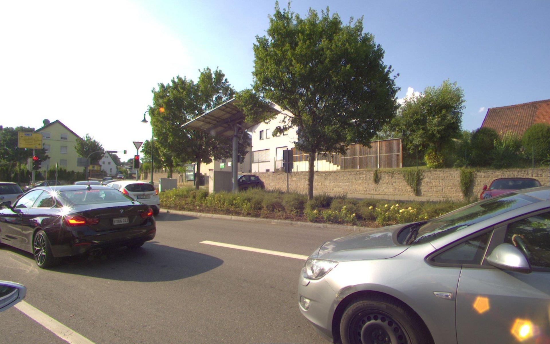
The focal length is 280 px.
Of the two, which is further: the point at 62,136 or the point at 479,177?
the point at 62,136

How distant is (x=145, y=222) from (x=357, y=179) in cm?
2156

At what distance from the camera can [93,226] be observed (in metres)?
4.75

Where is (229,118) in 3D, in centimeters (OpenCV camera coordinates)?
(-241, -298, 1480)

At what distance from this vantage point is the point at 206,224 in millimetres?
9534

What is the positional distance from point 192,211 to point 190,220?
1.87 metres

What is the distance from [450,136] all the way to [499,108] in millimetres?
23373

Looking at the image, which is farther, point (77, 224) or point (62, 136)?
point (62, 136)

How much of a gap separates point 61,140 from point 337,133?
68591 mm

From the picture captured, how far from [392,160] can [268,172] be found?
573 inches

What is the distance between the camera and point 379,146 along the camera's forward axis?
25.7 meters

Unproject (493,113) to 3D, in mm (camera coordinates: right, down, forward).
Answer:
(28295, -7985, 36423)

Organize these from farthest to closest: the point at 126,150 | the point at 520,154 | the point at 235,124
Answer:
the point at 126,150 > the point at 520,154 > the point at 235,124

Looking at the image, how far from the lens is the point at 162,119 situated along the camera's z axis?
1707cm

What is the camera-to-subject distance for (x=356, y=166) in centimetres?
2745

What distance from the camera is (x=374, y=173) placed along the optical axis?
23545mm

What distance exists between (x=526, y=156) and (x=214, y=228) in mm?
19733

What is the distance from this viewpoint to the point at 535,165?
17204mm

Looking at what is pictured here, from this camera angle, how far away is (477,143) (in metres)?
19.2

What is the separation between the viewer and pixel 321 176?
27.8 m

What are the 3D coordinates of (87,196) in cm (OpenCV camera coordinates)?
(-483, 48, 722)

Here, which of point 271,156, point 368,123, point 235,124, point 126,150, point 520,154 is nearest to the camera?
point 368,123
